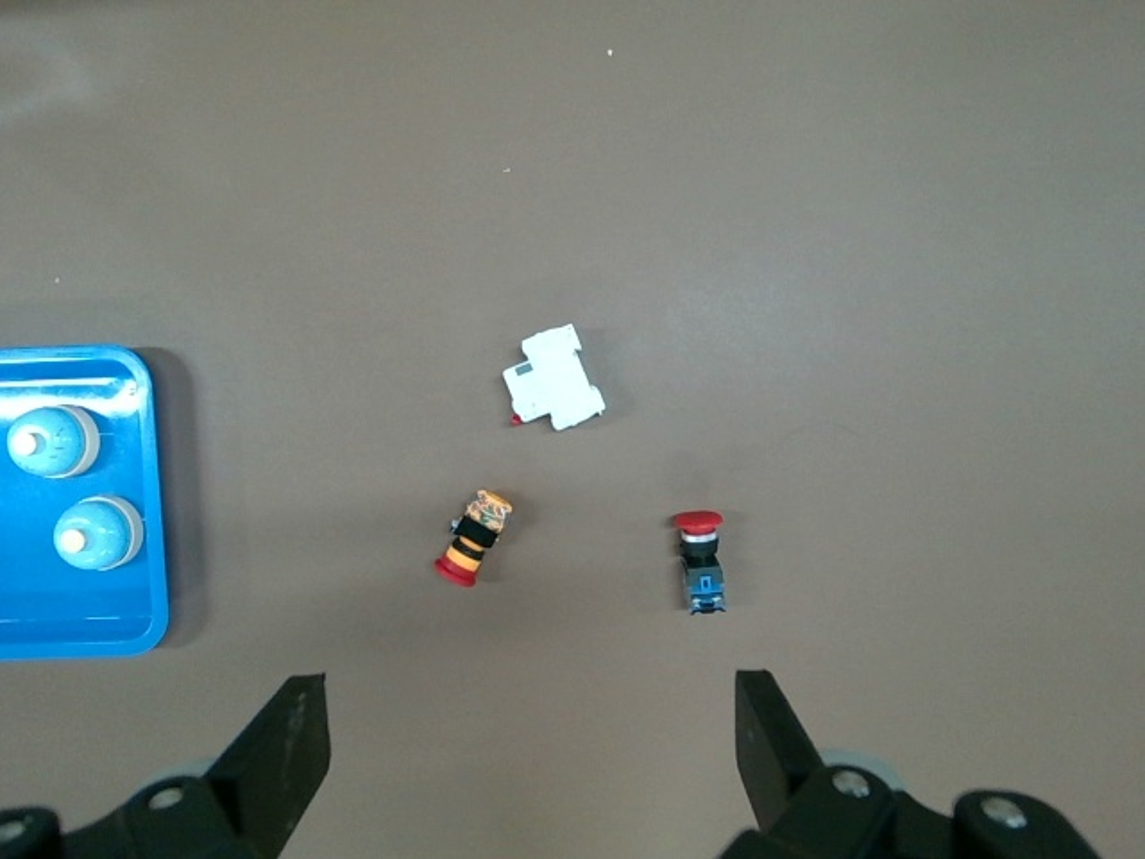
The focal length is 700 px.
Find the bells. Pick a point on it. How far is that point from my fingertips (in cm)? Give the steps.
Where the fingertips would meet: at (530, 684), depth ~ 16.4 cm
Bells: at (52, 442), depth ~ 56.5 cm
Ahead = object depth - fingertip depth = 56.5 - 16.4 = 40.1 cm
Right of the fingertips ~ -42.1 cm
Down from the fingertips ~ -5.1 cm
Total distance = sqrt(ahead**2 + right**2 + down**2) = sqrt(40.1**2 + (-42.1)**2 + (-5.1)**2) = 58.4 cm
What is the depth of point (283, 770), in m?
0.13
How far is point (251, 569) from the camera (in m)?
0.60
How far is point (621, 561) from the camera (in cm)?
59.0
